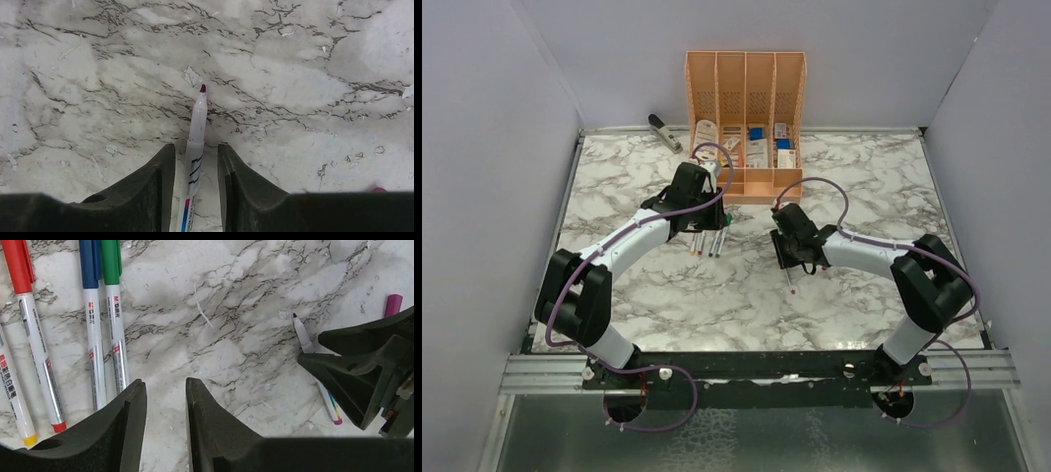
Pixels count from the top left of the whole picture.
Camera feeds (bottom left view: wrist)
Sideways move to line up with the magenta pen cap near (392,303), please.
23.1 centimetres right.

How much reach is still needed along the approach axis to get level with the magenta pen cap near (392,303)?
About 16.1 centimetres.

